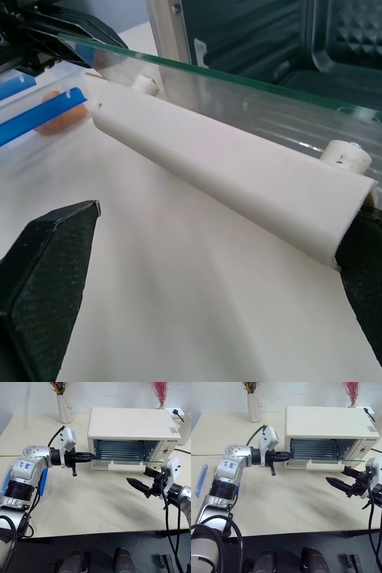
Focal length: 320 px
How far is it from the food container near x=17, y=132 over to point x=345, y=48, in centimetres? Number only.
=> 35.3
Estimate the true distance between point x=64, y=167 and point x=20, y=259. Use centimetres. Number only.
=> 31.3
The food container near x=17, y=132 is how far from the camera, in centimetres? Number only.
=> 35.1
